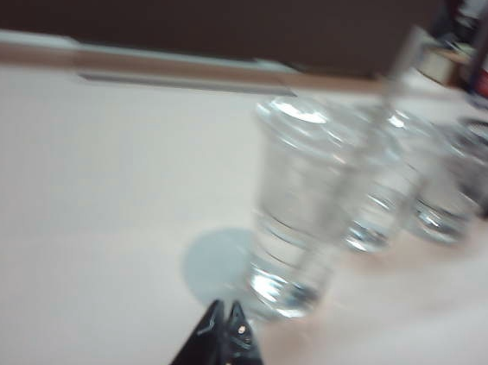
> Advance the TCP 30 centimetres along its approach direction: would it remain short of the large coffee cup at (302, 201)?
no
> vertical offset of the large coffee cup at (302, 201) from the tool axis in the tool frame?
7.3 centimetres down
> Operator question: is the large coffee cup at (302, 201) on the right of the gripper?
yes
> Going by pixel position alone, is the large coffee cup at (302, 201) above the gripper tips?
yes
